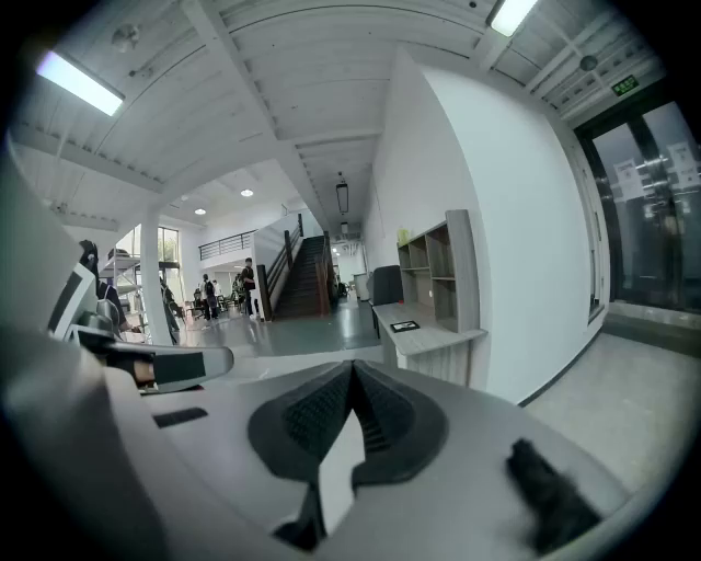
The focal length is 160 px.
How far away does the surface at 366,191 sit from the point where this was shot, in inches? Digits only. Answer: 133.3
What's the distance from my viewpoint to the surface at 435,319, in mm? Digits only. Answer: 982
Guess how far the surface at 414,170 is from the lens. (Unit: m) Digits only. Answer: 1.141
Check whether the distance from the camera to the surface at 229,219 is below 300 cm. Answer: no
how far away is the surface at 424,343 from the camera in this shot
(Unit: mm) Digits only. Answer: 716
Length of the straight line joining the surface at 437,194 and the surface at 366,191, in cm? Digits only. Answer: 285.4
